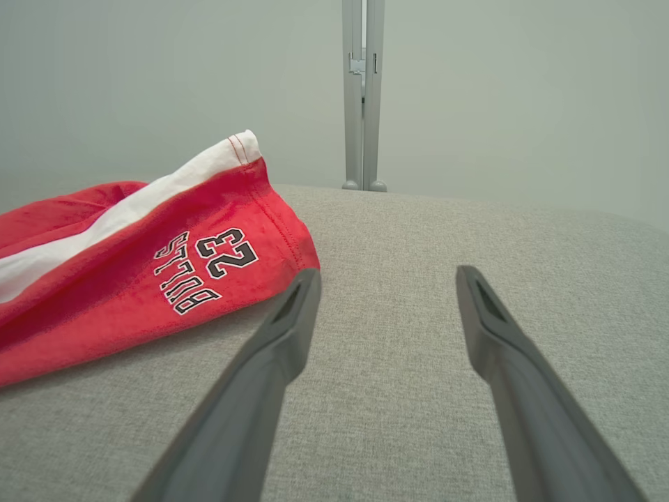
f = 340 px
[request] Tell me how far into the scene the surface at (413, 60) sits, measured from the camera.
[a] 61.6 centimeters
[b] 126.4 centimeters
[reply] a
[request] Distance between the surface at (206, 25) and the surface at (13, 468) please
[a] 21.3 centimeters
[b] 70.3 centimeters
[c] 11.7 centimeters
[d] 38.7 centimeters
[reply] b
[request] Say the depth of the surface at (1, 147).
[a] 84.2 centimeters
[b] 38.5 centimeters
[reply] a
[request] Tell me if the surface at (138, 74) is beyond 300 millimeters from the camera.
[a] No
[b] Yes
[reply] b
